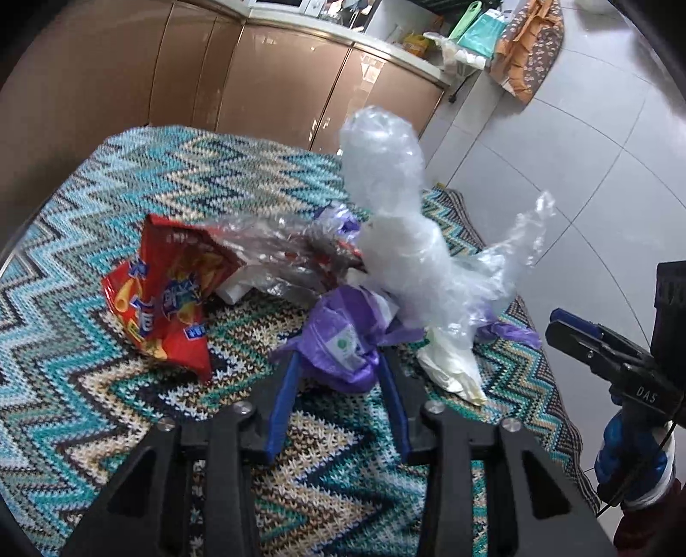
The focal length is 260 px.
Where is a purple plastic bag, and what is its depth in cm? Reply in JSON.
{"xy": [344, 329], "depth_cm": 11.2}
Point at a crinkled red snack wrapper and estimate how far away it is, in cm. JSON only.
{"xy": [155, 292], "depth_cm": 9.7}
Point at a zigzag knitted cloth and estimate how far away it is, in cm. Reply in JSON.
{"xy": [325, 463], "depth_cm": 11.6}
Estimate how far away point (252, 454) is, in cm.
6.2
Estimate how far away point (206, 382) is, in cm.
12.0
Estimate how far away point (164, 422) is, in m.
0.062
